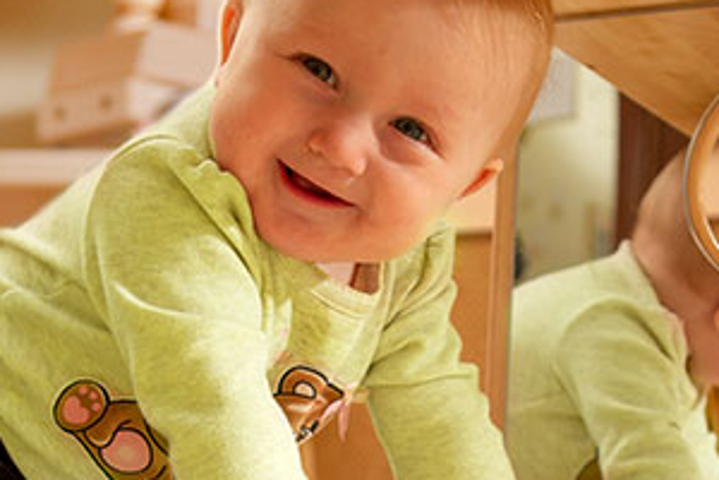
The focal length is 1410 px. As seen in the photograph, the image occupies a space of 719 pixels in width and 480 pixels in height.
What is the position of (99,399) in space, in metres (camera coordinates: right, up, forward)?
(-0.14, -0.09, 0.77)

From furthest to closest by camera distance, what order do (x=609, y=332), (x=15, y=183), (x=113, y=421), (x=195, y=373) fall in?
(x=15, y=183)
(x=609, y=332)
(x=113, y=421)
(x=195, y=373)

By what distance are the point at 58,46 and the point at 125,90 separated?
30cm

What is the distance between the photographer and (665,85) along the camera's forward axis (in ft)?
2.98

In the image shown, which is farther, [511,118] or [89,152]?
[89,152]

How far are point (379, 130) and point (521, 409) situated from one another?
0.32 m

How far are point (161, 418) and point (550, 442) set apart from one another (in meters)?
0.37

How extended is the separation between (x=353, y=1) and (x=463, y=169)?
11 centimetres

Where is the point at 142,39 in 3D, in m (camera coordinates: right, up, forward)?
(-0.30, 0.28, 2.01)

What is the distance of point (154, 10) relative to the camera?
2.18 metres

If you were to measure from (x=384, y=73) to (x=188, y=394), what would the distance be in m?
0.18

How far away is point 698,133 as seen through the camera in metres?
0.89

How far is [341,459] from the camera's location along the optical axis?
1206 mm

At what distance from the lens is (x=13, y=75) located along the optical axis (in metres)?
2.34

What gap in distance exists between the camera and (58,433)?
2.60 feet

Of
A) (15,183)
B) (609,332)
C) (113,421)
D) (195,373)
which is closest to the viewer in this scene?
(195,373)

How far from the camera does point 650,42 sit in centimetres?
90

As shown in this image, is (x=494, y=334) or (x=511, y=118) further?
(x=494, y=334)

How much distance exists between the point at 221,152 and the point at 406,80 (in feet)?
0.34

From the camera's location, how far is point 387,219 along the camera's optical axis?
72 cm

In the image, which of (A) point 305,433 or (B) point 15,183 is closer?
(A) point 305,433

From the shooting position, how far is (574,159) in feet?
3.15

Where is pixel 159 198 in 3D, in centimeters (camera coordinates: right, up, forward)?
(-10, 2, 70)
